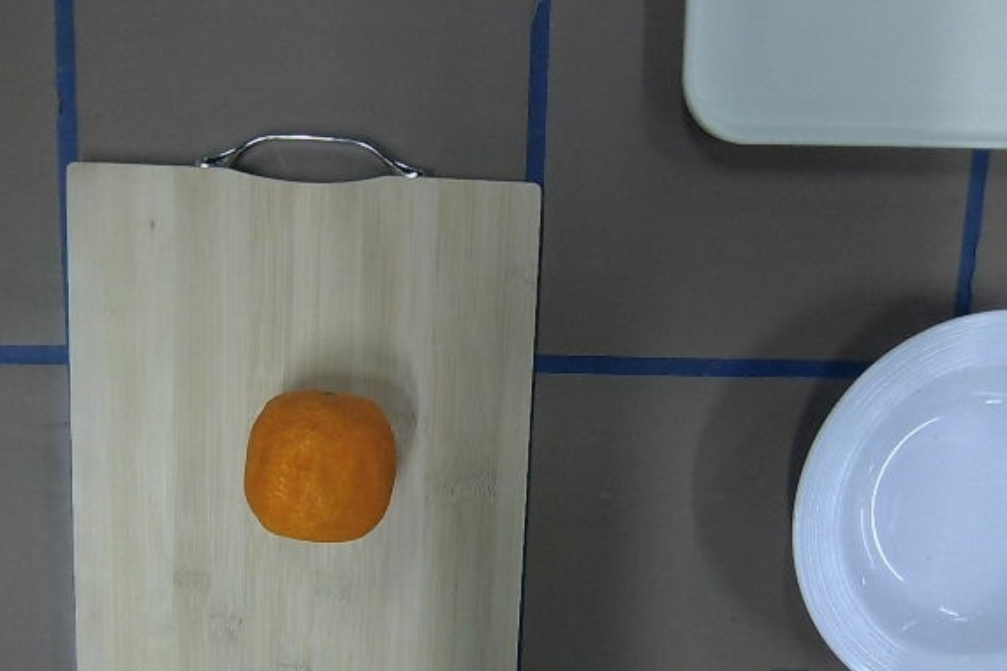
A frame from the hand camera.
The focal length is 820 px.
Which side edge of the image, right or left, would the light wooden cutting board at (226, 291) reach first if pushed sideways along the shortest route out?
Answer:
left
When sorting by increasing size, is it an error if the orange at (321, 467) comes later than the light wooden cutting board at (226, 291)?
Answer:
yes
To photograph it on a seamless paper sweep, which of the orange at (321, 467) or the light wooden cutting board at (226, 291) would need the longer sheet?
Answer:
the light wooden cutting board
